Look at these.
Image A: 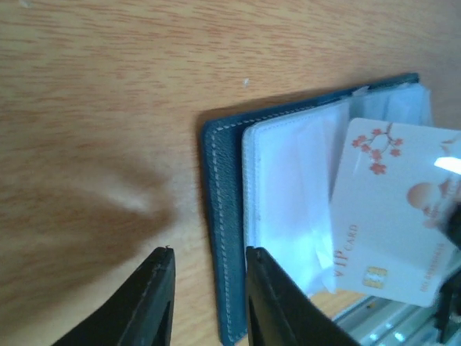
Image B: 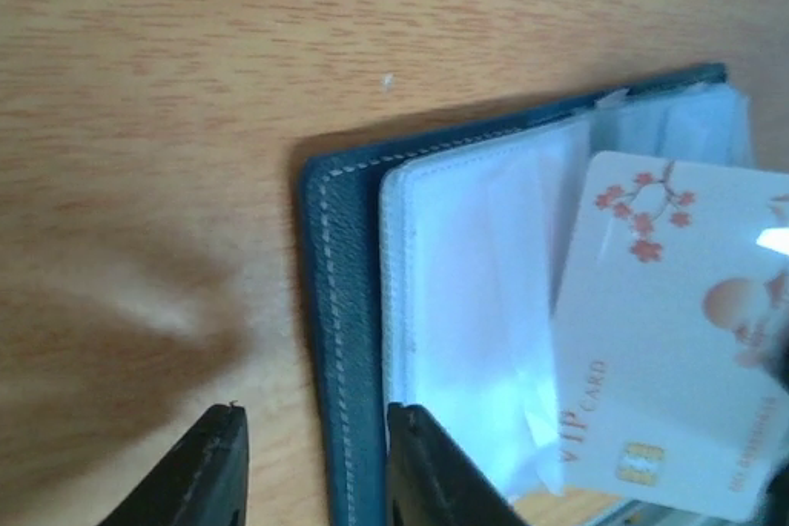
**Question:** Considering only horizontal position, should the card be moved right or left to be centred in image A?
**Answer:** left

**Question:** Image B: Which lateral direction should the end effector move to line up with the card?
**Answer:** right

